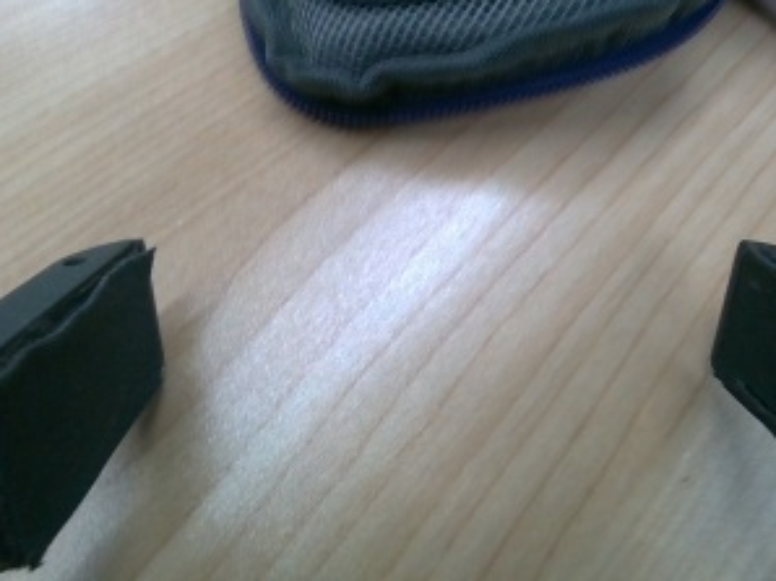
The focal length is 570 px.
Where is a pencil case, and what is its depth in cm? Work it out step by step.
Pixel: (394, 40)
Endpoints: (248, 40), (683, 40)
Apparent span = 683 - 248 = 435 px
Physical span ≈ 8.7 cm
Depth = focal length * physical span / apparent span = 570 * 8.7 / 435 = 11.4 cm
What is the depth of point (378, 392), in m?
0.096
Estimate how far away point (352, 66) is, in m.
0.108
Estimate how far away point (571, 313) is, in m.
0.103
